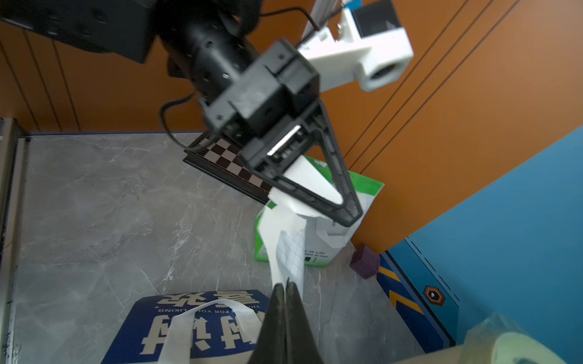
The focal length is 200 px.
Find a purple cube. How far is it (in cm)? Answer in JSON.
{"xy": [365, 262], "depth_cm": 56.8}
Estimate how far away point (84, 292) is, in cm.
34.2
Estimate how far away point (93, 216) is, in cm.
41.4
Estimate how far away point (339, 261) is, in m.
0.60
